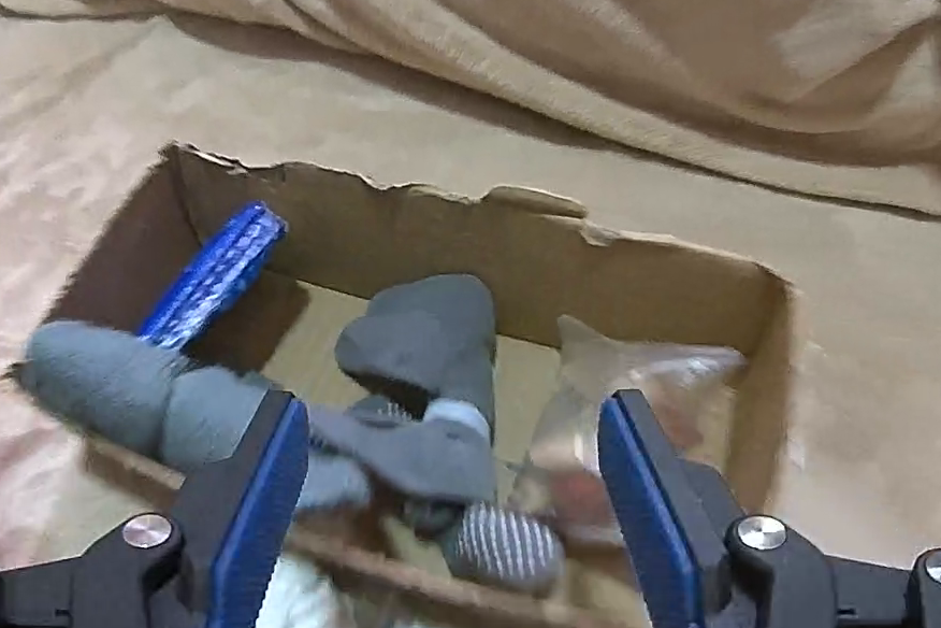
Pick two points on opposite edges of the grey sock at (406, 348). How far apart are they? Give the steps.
Physical size: about 6.3 cm
Edge pixels: (335, 347), (494, 350)
Size in the image = sqrt((494 - 335)^2 + (350 - 347)^2) = 159 px
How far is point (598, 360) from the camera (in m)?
0.213
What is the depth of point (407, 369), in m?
0.226
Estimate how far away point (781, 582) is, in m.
0.064
